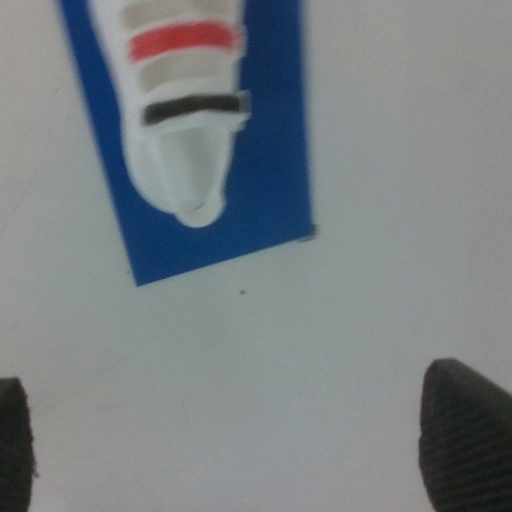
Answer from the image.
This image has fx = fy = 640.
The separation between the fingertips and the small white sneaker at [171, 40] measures 158 millimeters.
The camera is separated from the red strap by 238 millimeters.
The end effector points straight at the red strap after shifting 5 millimeters to the left and 59 millimeters up.
